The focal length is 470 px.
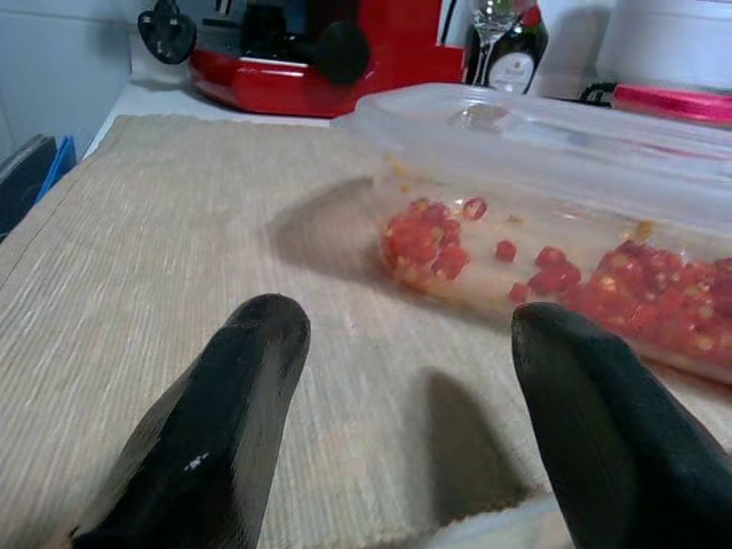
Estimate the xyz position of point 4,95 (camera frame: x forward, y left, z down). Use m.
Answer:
(0.518, 0.411, -0.199)

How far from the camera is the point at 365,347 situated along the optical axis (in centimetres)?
12.5

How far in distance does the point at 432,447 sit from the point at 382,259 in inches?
3.36

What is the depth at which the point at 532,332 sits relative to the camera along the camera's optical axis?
9.2 centimetres

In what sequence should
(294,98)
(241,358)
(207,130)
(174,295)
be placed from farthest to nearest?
(294,98) → (207,130) → (174,295) → (241,358)

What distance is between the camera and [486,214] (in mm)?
146

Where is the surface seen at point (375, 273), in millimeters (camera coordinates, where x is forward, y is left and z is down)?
(165, -2, 0)

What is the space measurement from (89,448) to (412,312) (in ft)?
0.29

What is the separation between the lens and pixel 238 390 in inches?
2.58

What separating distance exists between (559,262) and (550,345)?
7.3cm

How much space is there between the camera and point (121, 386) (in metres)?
0.10

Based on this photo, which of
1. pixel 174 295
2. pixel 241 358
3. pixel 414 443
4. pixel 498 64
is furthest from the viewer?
pixel 498 64

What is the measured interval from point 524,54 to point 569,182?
0.52 m

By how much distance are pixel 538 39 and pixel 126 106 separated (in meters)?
0.47

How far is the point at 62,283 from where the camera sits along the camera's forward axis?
13.5cm

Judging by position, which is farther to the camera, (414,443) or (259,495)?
(414,443)

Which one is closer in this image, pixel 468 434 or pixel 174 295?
pixel 468 434

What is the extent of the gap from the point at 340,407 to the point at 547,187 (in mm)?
77

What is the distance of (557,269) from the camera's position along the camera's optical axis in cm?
14.9

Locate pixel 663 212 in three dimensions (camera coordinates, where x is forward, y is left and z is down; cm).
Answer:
(11.5, -7.3, -1.5)

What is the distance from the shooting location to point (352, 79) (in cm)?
40.3

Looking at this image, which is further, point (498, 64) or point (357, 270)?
point (498, 64)

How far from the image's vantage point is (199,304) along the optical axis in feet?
0.44
